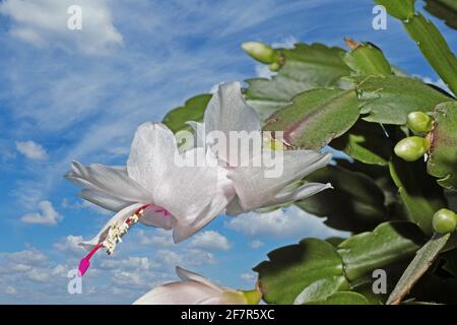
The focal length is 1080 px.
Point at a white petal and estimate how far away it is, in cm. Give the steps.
Pixel: (272, 186)
Endpoints: (237, 194), (328, 153)
Apparent size = √((328 - 237)² + (194 - 153)²) = 100 px
Physical size ≈ 3.5 cm
Distance from the camera = focal length × physical size / apparent size = 1080 × 3.5 / 100 = 37.8 cm
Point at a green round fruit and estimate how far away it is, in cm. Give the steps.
Pixel: (411, 148)
Endpoints: (395, 152), (429, 144)
Apparent size = √((429 - 395)² + (152 - 144)²) = 35 px
Physical size ≈ 1.3 cm
Distance from the camera = focal length × physical size / apparent size = 1080 × 1.3 / 35 = 40.1 cm
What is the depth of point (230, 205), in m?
0.396
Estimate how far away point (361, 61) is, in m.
0.477
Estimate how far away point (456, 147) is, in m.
0.413
